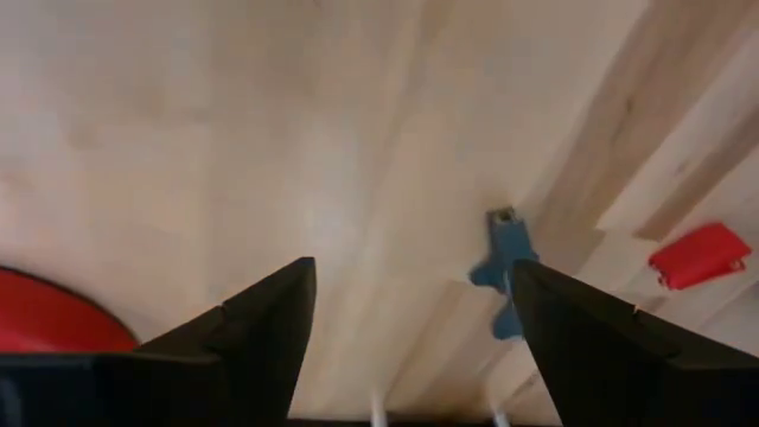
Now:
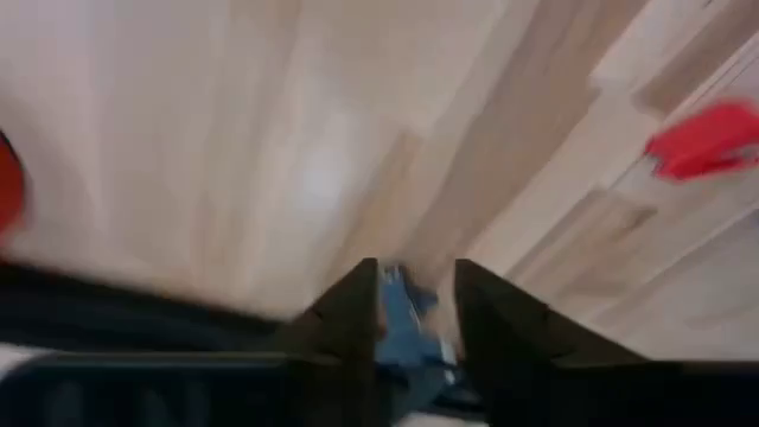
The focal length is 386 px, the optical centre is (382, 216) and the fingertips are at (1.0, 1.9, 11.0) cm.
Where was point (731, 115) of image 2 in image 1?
[714, 233]
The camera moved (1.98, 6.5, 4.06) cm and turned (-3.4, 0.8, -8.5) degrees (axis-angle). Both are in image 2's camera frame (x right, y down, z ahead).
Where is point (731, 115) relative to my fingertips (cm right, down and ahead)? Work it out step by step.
Same point in image 1: (714, 233)
Lens distortion: small
Corrected for the turn = (714, 233) rotated by (3.4, -0.8, 8.5) degrees = (699, 258)
Disparity in y = 258 - 115 = 143 px
Pixels from centre = 258 - 216 = 42 px
Depth = (focal length * move down - pixels from centre * move ahead) / disparity = (386 * 6.5 - 42 * 4.06) / 143 = (2509 - 170.52) / 143 = 2338.48 / 143 = 16.4 cm
Right of the camera ~ 15.0 cm
Down from the camera ~ -4.4 cm
From the fingertips = (right, down, depth) - fingertips = (15.0, -4.4, 16.4) - (1.0, 1.9, 11.0) = (14.0, -6.3, 5.4) cm
If I closed now, would that point be between the fingertips? no
